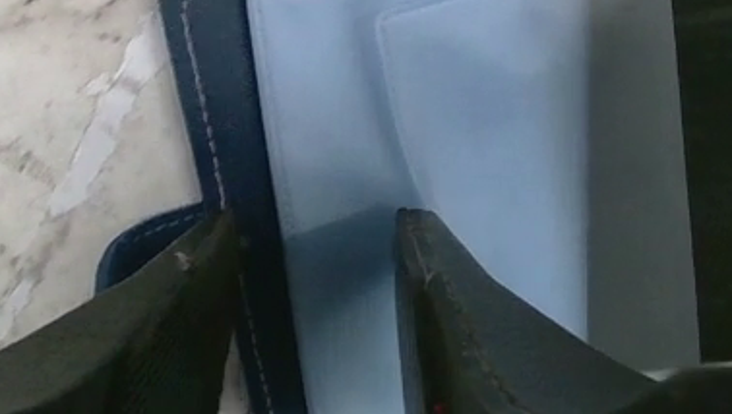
> Is the spot at pixel (202, 238) nearer to the point the photo was taken from than the spot at pixel (723, 165)?
yep
> Range to the spot at pixel (198, 45)? Report lengths in cm. Just the number.
15
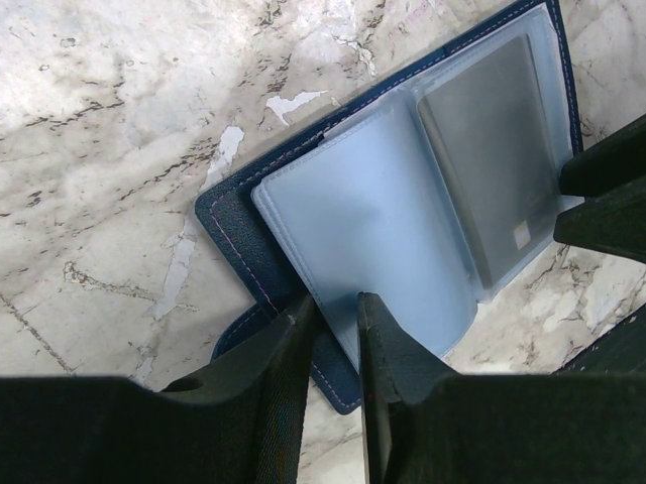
> Range to the spot at pixel (2, 176)? Report lengths in cm. Just the number.
12
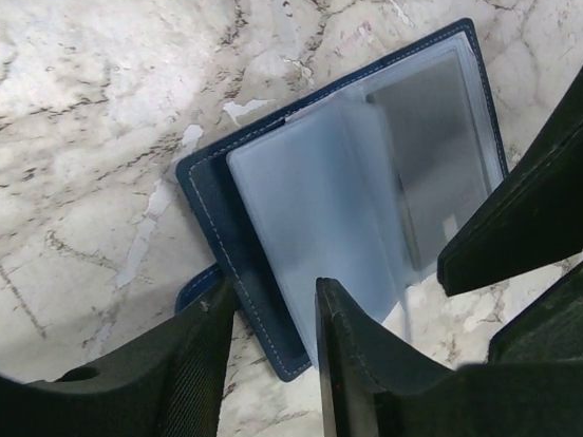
> Range to the spot at pixel (135, 105)? Report lengths in cm. Just the number.
16
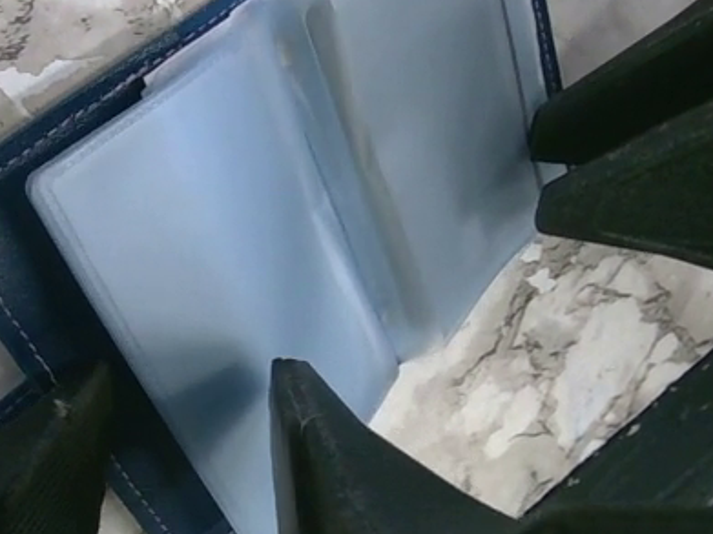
> Range to the spot at pixel (95, 194)? Report lengths in cm. Just the number.
12
